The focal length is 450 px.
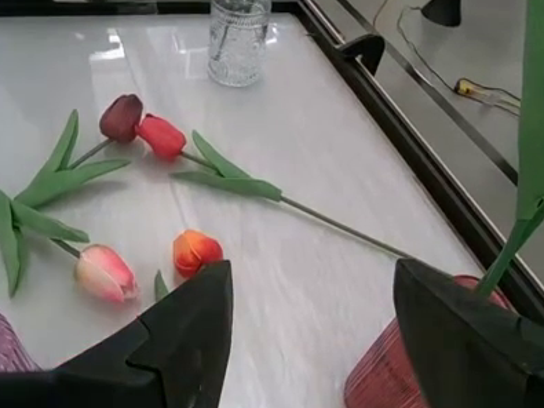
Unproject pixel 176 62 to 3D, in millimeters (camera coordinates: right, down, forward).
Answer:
(-114, -169, 534)

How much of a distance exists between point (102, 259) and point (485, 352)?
276 millimetres

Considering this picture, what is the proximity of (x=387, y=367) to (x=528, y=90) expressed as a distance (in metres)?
0.166

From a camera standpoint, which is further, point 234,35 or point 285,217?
point 234,35

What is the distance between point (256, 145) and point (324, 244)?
0.134 metres

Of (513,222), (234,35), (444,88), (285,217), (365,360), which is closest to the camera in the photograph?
(365,360)

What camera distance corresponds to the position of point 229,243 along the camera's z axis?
14.52 inches

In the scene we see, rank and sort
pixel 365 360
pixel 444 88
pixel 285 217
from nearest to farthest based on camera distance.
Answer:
pixel 365 360 → pixel 285 217 → pixel 444 88

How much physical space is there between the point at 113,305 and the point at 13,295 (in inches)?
2.63

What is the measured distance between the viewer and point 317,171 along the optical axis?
44.6cm

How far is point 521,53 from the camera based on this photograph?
107.94 inches

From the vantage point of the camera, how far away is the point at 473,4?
3167mm

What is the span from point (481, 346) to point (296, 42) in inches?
23.77

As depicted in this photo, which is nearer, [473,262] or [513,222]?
[473,262]

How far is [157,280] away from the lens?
33.0 centimetres

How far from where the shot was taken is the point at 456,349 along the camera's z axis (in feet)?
0.250

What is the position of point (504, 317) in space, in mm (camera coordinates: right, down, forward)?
(39, 19, 73)

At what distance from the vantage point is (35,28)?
21.08 inches

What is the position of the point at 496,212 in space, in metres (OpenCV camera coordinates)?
(0.874, 0.035, 1.723)

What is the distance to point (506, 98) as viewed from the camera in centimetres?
234.1

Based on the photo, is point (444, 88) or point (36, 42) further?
point (444, 88)

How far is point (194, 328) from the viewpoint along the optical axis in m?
0.071

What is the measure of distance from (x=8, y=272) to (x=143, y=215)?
107 mm
